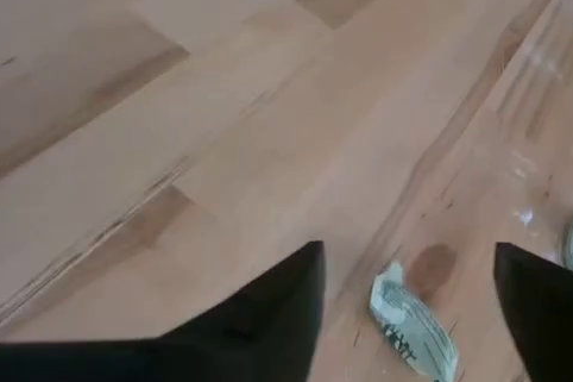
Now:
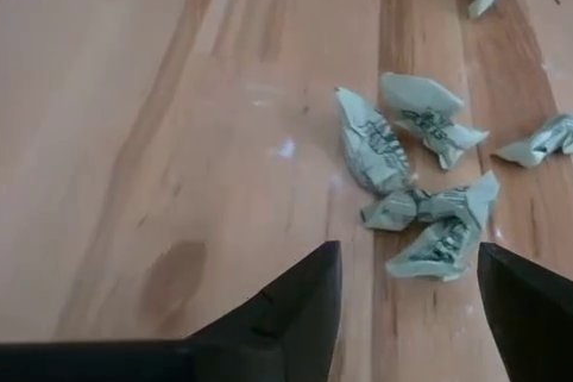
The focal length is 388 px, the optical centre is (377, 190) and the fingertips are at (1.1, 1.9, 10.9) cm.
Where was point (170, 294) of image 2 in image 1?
[428, 277]
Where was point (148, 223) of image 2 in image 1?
[426, 218]
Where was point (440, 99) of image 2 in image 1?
out of view
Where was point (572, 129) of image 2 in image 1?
out of view
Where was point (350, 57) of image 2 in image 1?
out of view
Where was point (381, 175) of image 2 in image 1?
out of view
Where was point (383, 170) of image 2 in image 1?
out of view
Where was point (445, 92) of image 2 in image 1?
out of view
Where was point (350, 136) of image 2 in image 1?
out of view
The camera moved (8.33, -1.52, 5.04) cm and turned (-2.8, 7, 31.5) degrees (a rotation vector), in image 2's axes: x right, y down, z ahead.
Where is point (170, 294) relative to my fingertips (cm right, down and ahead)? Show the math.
In image 1: (428, 277)
Lens distortion: small
With the camera's turn undone = (428, 277) rotated by (2.8, -7, -31.5) degrees = (414, 231)
Shift in x = 414 - 170 = 244 px
Pixels from centre = 414 - 377 = 37 px
Depth = (focal length * move right - pixels from centre * move ahead) / shift = (388 * 8.33 - 37 * 5.04) / 244 = (3232.04 - 186.48) / 244 = 3045.56 / 244 = 12.5 cm
Right of the camera = (x - centre x) * depth / focal length = (170 - 377) * 12.5 / 388 = -6.7 cm
Down from the camera = (y - centre y) * depth / focal length = (294 - 190) * 12.5 / 388 = 3.4 cm
Offset = (right, down, depth) - fingertips = (-6.7, 3.4, 12.5) - (1.1, 1.9, 10.9) = (-7.8, 1.5, 1.6) cm
Between the fingers? no
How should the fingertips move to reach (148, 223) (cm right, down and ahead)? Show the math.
In image 1: (426, 218)
Lens distortion: small
With the camera's turn undone = (426, 218) rotated by (2.8, -7, -31.5) degrees = (383, 183)
Shift in x = 383 - 148 = 235 px
Pixels from centre = 383 - 377 = 6 px
Depth = (focal length * move right - pixels from centre * move ahead) / shift = (388 * 8.33 - 6 * 5.04) / 235 = (3232.04 - 30.24) / 235 = 3201.8 / 235 = 13.6 cm
Right of the camera = (x - centre x) * depth / focal length = (148 - 377) * 13.6 / 388 = -8.0 cm
Down from the camera = (y - centre y) * depth / focal length = (223 - 190) * 13.6 / 388 = 1.2 cm
Offset = (right, down, depth) - fingertips = (-8.0, 1.2, 13.6) - (1.1, 1.9, 10.9) = (-9.1, -0.7, 2.7) cm
Between the fingers? no
